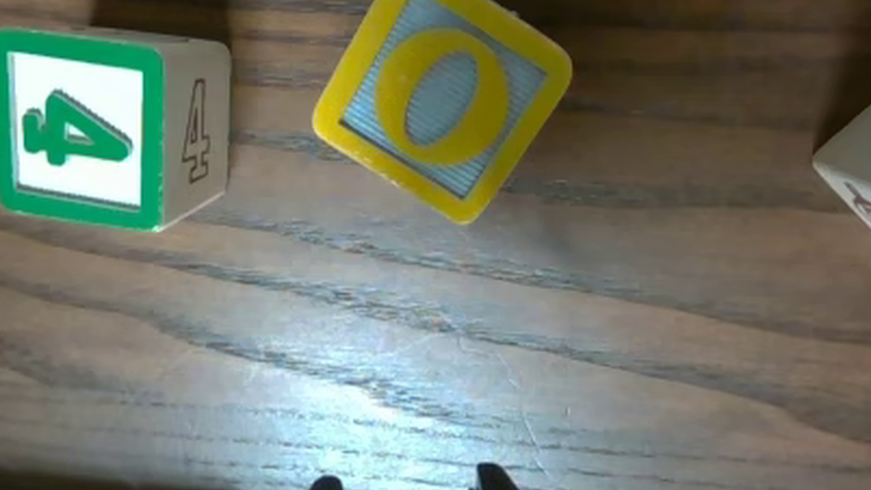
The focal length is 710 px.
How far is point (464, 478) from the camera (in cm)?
15.8
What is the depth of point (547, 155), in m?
0.133
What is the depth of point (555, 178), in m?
0.134
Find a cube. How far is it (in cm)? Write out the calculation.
Location: (447, 87)
Edges: (387, 179), (496, 2)
Size in the image = √((496 − 387)² + (179 − 2)²) = 208 px
Actual size ≈ 3.0 cm
Distance = focal length × actual size ÷ size in the image = 710 × 3.0 ÷ 208 = 10.2 cm
